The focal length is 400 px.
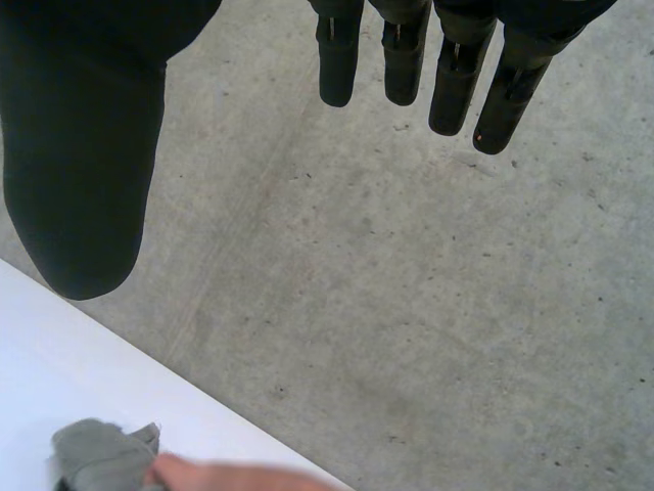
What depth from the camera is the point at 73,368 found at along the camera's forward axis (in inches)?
23.18

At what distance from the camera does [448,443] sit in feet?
2.126

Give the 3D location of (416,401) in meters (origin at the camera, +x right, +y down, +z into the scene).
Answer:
(0.153, 0.261, 0.658)

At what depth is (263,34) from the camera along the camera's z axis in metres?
0.720

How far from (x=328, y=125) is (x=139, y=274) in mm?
441

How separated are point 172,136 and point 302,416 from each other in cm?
55.5

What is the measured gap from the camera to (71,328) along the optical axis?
687 mm

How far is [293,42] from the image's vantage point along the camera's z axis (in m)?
0.710

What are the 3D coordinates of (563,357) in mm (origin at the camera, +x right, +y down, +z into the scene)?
(375, 180, 624)

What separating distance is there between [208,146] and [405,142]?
350mm

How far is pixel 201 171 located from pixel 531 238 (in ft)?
1.883

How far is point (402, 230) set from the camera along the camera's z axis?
0.670 meters

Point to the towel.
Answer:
(103,454)

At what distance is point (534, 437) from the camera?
24.67 inches

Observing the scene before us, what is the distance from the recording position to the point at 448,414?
2.130 feet
